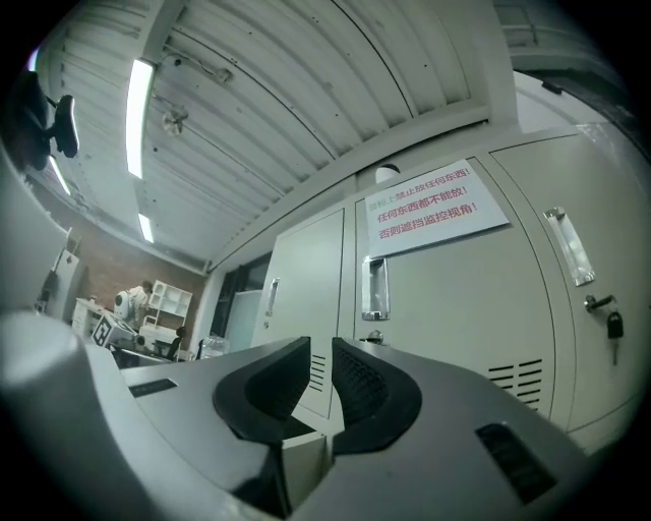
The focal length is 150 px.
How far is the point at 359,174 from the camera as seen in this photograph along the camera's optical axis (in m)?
1.16

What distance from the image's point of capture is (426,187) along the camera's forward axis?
0.730ft

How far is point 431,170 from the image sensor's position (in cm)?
23.1

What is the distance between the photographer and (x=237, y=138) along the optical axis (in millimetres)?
1055

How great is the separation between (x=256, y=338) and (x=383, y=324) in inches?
13.92

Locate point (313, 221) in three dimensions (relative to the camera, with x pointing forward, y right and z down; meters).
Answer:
(0.416, -0.026, -0.113)

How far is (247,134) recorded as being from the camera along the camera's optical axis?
3.383 feet

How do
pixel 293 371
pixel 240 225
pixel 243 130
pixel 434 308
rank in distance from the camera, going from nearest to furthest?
pixel 293 371 → pixel 434 308 → pixel 243 130 → pixel 240 225

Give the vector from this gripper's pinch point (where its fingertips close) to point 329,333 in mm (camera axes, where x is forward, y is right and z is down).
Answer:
(141, 17, 68)

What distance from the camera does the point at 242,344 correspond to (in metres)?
1.93

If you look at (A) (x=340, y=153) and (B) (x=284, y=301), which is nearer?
(B) (x=284, y=301)

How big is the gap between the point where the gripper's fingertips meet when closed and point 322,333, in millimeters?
166

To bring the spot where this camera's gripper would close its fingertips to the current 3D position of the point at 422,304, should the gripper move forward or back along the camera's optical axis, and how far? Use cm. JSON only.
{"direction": "forward", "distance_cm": 6.6}

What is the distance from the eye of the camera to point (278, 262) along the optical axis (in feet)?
1.52

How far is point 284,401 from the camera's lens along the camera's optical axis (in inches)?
2.84

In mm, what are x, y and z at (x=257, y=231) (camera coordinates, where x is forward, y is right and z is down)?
(2004, -898, -421)

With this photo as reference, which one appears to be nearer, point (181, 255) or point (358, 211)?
point (358, 211)

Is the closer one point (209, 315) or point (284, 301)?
point (284, 301)

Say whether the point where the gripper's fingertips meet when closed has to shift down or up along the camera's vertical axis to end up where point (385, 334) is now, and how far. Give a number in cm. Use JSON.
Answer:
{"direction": "down", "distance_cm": 4.5}

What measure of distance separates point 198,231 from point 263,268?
1.56 metres

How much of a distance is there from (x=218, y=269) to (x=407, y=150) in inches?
166.53

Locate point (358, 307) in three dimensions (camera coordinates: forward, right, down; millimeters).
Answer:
(232, 56, 72)

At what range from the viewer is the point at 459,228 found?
0.17 metres

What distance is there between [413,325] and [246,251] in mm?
2708

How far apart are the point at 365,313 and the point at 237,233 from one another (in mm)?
2794

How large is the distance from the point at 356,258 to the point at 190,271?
4936mm

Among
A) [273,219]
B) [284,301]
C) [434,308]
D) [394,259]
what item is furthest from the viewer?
[273,219]
